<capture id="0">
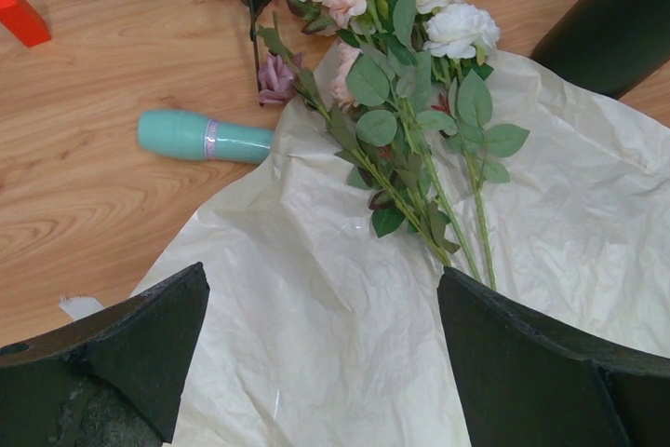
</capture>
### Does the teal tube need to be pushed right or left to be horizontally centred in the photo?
Right

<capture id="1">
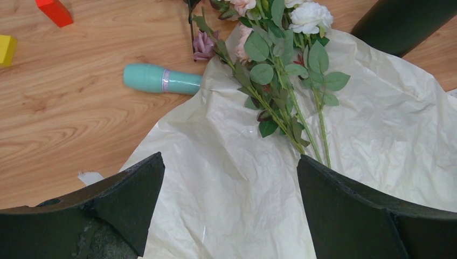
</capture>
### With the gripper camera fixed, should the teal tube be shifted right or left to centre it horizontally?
Right

